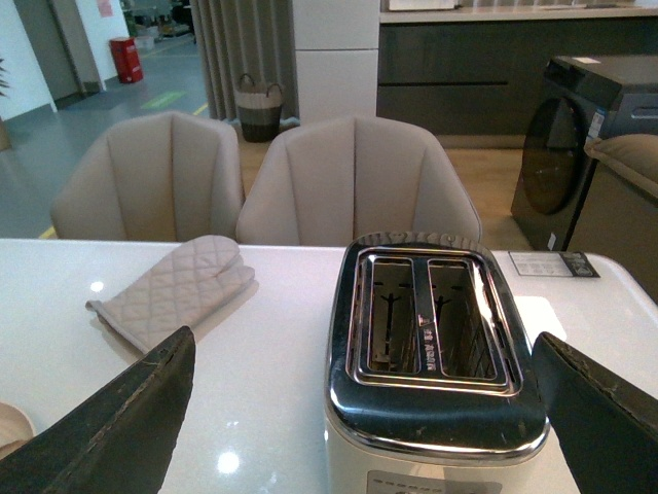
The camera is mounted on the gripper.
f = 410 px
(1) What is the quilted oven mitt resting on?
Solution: The quilted oven mitt is resting on the white table.
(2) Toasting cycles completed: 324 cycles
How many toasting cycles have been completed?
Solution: 324 toasting cycles have been completed.
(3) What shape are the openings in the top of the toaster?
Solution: Long rectangles with rounded corners
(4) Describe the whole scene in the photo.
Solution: A toaster with a shiny chrome top stands on a white table, with a quilted beige mitt lying nearby. Two padded beige chairs are on the far side of the table. Behind them are dark cabinets, a dark front-loading machine, a grey curtain and a woven basket on the floor.
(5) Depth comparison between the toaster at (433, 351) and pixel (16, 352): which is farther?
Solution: pixel (16, 352)
